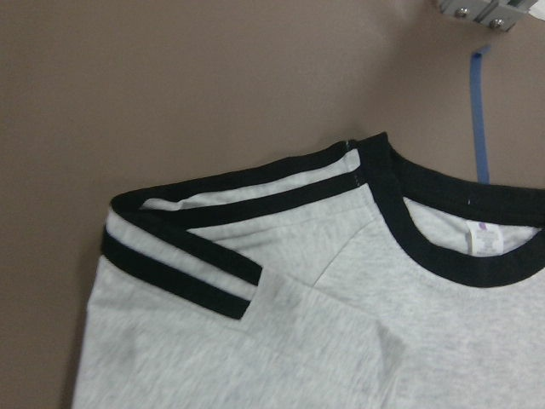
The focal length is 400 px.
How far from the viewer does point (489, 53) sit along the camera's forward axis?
31.7 cm

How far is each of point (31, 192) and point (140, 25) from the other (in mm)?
121

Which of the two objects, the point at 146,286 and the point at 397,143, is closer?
the point at 146,286

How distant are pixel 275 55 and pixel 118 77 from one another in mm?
101

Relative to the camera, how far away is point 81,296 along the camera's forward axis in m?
0.20

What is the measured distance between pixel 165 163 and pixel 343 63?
0.14 meters

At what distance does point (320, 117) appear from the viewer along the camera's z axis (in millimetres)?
262

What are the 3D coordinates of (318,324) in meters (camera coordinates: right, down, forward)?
(0.026, 0.066, 0.222)

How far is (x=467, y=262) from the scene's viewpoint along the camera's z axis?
256 mm

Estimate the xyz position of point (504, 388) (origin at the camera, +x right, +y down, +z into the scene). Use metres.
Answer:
(0.142, 0.111, 0.241)

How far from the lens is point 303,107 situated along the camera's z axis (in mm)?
261

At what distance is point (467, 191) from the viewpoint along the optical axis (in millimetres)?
273

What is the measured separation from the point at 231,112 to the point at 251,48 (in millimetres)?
51

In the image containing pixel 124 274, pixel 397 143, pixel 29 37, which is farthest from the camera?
pixel 397 143

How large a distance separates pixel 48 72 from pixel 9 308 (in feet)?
0.43

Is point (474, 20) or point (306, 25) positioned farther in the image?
point (474, 20)

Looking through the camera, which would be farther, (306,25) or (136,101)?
(306,25)

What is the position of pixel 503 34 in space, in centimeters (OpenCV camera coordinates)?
(19.1, -14.3, 32.6)

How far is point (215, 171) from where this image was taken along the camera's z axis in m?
0.23

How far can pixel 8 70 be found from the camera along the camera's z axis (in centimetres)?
21.9

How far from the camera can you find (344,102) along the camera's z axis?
0.27 metres

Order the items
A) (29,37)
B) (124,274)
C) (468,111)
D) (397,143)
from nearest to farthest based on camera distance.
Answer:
(124,274)
(29,37)
(397,143)
(468,111)

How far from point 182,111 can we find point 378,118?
132 mm
